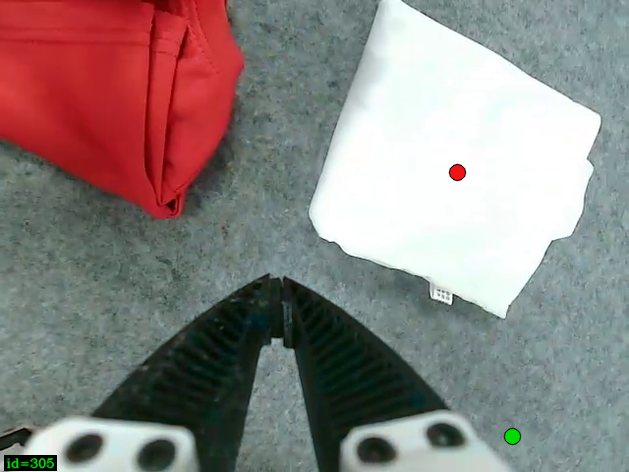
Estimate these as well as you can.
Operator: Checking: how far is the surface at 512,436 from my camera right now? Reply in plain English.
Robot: The depth is 12.5 inches.
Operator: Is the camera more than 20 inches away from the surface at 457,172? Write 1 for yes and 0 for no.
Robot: 0
